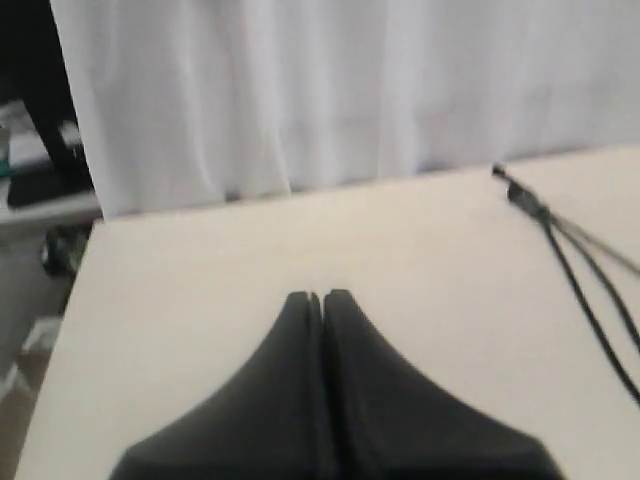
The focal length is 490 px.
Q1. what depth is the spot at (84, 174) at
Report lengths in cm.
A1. Approx. 78.0 centimetres

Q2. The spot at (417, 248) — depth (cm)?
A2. Approx. 60.2 centimetres

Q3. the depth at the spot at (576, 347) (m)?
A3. Approx. 0.475 metres

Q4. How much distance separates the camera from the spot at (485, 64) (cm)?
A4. Approx. 64.2 centimetres

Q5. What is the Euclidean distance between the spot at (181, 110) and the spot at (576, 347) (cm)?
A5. Approx. 50.7 centimetres

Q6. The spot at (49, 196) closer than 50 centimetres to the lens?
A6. No

